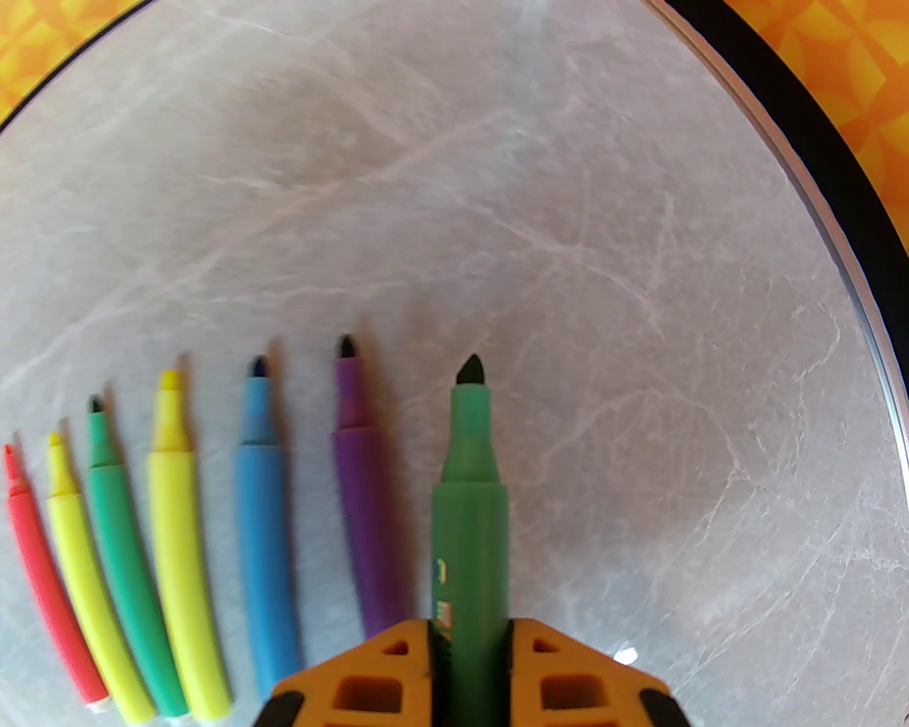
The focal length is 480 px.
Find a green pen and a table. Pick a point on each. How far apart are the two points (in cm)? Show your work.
Green pen: pixel (469, 498), depth ~ 8.3 cm
Table: pixel (568, 249), depth ~ 14.1 cm
Difference across the image ~ 7.0 cm
Depth difference = 14.1 - 8.3 = 5.8 cm
Straight-line distance = sqrt(difference across the image**2 + depth difference**2) = sqrt(7.0**2 + 5.8**2) = 9.1 cm
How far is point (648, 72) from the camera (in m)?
0.150
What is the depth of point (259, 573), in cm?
11.8
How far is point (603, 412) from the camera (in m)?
0.135
